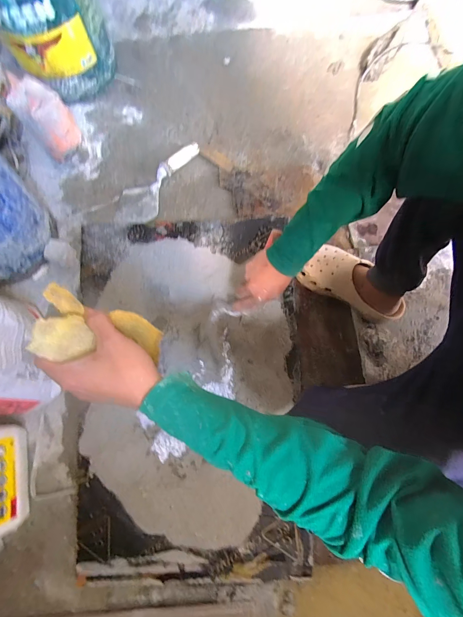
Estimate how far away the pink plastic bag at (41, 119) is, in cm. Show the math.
Opposite edges: (6, 71), (76, 149)
Actual size ≈ 25.5 cm
Size in the image = √((76 - 6)² + (149 - 71)²) = 105 px
Focal length ≈ 290 px
Depth = focal length · actual size / size in the image = 290 · 25.5 / 105 = 70.4 cm
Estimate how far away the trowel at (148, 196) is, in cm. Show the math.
Opposite edges: (114, 216), (199, 151)
Actual size ≈ 28.6 cm
Size in the image = √((199 - 114)² + (216 - 151)²) = 107 px
Depth = focal length · actual size / size in the image = 290 · 28.6 / 107 = 77.5 cm
